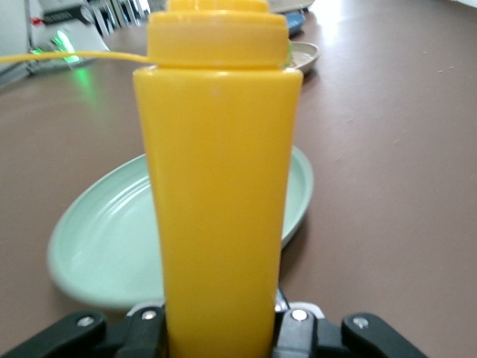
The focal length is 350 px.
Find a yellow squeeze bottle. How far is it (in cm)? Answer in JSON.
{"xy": [216, 102], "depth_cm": 6.9}
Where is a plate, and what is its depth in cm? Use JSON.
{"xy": [104, 258], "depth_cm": 25.2}
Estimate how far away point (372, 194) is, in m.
0.272
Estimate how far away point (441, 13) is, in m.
0.731
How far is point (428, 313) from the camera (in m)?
0.182
